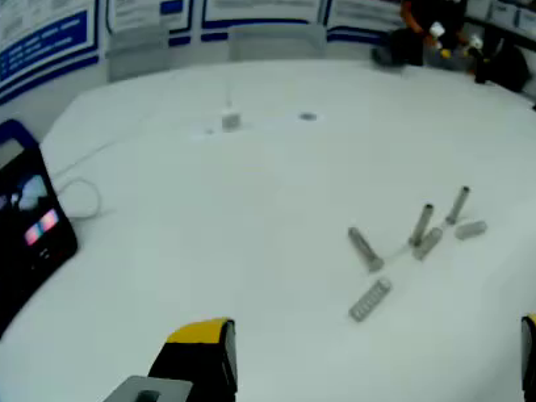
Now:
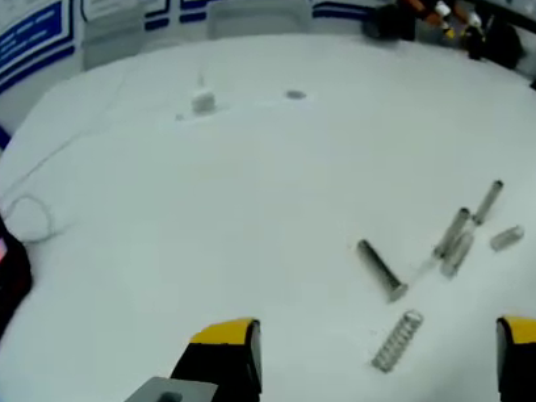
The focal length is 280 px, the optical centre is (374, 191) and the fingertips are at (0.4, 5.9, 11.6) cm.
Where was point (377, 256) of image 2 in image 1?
[362, 239]
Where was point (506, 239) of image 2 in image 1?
[470, 231]
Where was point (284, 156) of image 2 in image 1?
[297, 165]
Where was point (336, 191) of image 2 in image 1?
[336, 192]
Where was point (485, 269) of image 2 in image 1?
[451, 256]
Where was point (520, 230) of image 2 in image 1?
[484, 224]
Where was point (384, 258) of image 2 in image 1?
[367, 240]
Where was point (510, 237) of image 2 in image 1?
[474, 229]
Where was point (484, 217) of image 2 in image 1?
[457, 217]
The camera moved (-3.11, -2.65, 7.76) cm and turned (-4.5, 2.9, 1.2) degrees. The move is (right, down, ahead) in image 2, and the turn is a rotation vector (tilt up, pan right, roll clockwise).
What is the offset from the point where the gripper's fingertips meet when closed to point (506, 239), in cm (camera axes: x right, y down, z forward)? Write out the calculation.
Same point in image 1: (470, 231)
Lens distortion: too large to triangulate
Estimated depth: about 28.6 cm
Right of the camera: about 14.8 cm
Down from the camera: about 5.4 cm
From the fingertips = (right, down, depth) - fingertips = (14.8, 5.4, 28.6) - (0.4, 5.9, 11.6) = (14.4, -0.5, 17.0) cm
Between the fingers? no
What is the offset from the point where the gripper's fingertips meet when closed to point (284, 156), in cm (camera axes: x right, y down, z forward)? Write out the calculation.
Same point in image 1: (297, 165)
Lens distortion: small
Without the rotation = (297, 165) rotated by (4.5, -2.9, -1.2) degrees = (280, 144)
Shift in y = 144 - 156 = -12 px
Pixels from centre = 144 - 191 = -47 px
Depth = (focal length * move down - pixels from centre * move ahead) / shift = (280 * (-2.65) - (-47) * 7.76) / (-12) = (-742 - (-364.72)) / (-12) = -377.28 / (-12) = 31.4 cm
Right of the camera: about -10.5 cm
Down from the camera: about -4.1 cm
From the fingertips = (right, down, depth) - fingertips = (-10.5, -4.1, 31.4) - (0.4, 5.9, 11.6) = (-10.9, -10.0, 19.8) cm
Between the fingers? no
